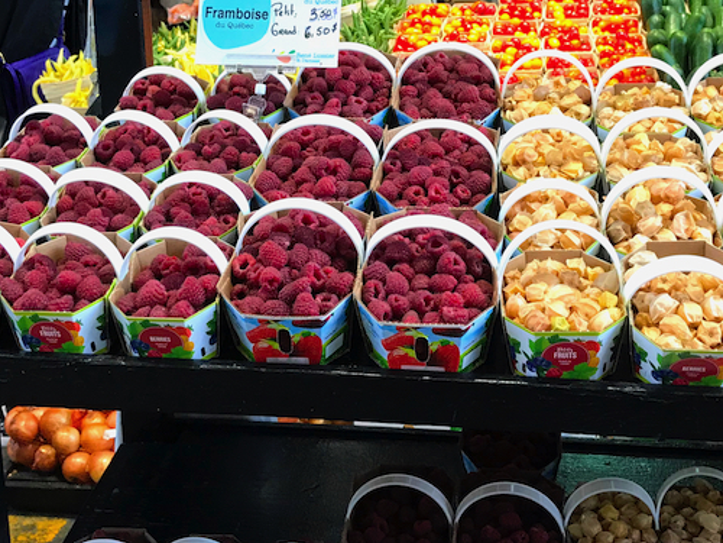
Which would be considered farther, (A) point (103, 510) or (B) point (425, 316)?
(A) point (103, 510)

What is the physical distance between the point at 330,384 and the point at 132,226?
410 mm

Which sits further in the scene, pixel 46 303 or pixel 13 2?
pixel 13 2

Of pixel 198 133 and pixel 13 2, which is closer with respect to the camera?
pixel 198 133

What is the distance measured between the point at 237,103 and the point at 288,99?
4.3 inches

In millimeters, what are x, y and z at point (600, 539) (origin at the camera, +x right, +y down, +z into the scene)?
(397, 441, 1853)

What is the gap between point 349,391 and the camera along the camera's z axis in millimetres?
1420

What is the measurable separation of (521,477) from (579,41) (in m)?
1.03

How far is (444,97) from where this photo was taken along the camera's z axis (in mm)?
2008

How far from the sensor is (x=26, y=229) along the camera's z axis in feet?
5.30

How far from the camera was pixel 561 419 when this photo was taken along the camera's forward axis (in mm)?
1391

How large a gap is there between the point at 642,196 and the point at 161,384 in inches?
29.4

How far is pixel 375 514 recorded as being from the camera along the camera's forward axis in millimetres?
1930

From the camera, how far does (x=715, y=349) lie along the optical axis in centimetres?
134

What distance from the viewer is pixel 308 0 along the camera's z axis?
6.33ft

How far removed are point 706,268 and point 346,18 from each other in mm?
1704

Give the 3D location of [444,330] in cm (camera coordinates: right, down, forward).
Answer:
(10, 7, 137)

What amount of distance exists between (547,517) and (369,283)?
2.38ft

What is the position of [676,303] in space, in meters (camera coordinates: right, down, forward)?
(0.40, 0.04, 1.38)

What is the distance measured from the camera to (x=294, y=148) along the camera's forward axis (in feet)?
5.82

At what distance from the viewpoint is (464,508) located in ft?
6.31

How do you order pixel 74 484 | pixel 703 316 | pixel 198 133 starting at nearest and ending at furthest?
1. pixel 703 316
2. pixel 198 133
3. pixel 74 484

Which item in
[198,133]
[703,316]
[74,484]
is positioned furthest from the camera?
[74,484]
